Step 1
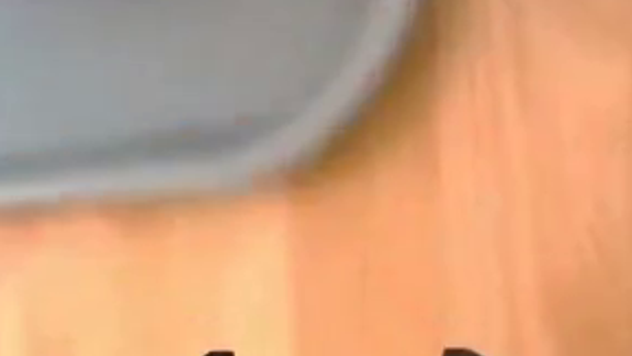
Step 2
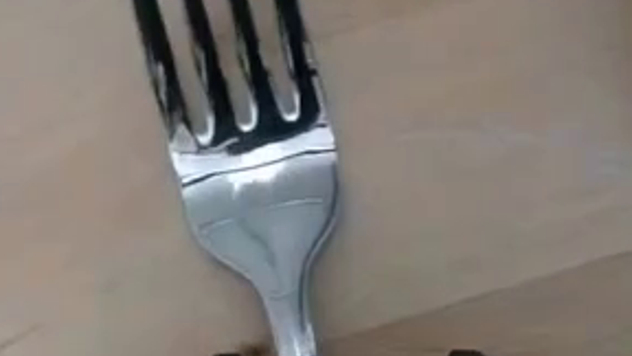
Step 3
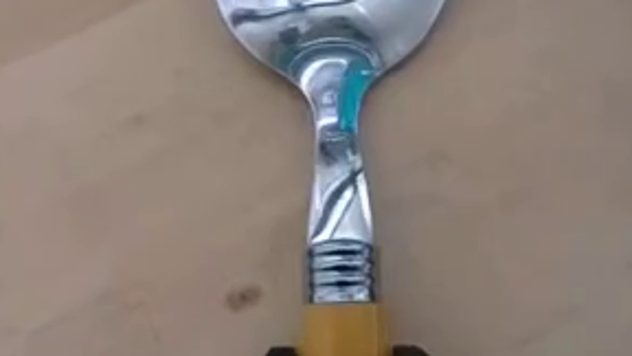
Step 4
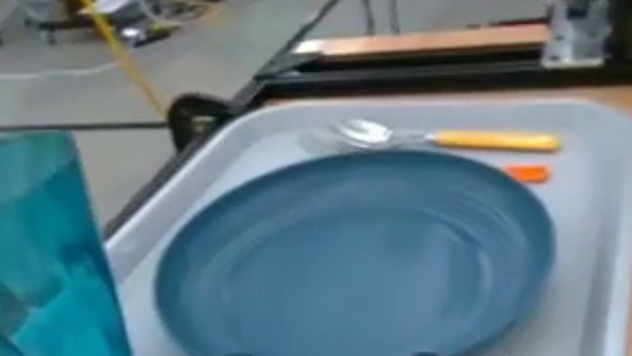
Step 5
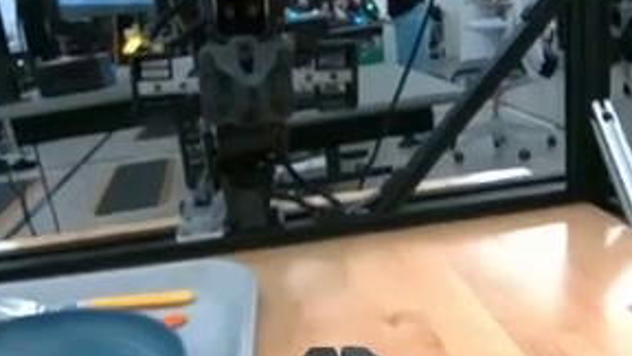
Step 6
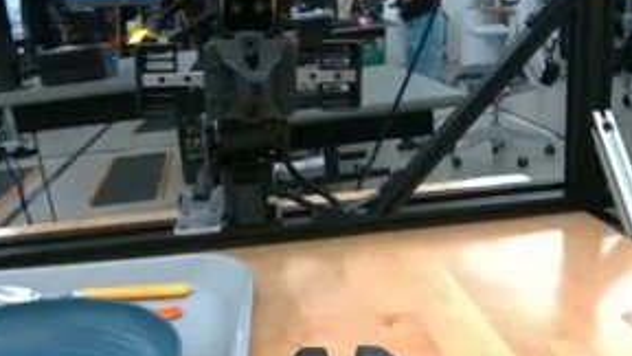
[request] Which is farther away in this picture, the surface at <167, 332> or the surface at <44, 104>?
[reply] the surface at <44, 104>
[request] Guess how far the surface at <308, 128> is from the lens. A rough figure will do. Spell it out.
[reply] one thousand one hundred seventy-five millimetres
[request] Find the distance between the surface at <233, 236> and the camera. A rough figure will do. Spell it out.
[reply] seven hundred fifty-five millimetres
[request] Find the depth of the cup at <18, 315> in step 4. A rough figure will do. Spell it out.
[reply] three hundred thirty millimetres
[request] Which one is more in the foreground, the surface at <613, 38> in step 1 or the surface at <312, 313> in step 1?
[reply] the surface at <613, 38> in step 1
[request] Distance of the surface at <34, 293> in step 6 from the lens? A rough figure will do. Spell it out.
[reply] six hundred fifty-five millimetres
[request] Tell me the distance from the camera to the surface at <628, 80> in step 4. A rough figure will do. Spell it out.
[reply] six hundred fifty-nine millimetres
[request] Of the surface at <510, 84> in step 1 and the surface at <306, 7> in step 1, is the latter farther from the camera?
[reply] yes
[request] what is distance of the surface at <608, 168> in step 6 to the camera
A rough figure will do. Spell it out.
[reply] seven hundred thirty-eight millimetres
